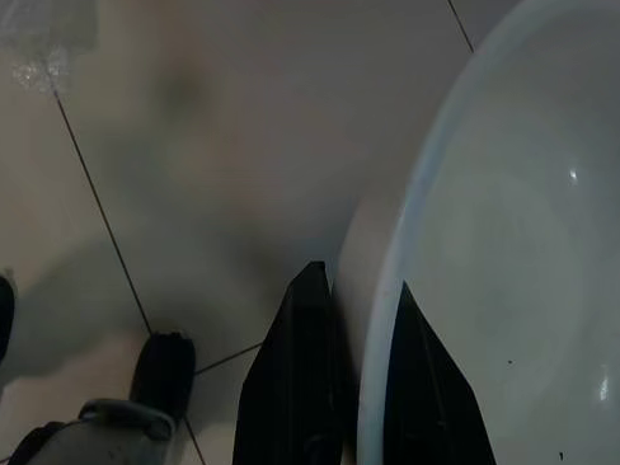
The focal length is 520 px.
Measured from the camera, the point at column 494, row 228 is 13.8 centimeters away.
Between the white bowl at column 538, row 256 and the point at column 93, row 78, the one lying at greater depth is the point at column 93, row 78.
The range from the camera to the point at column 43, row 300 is 65.1 centimeters.
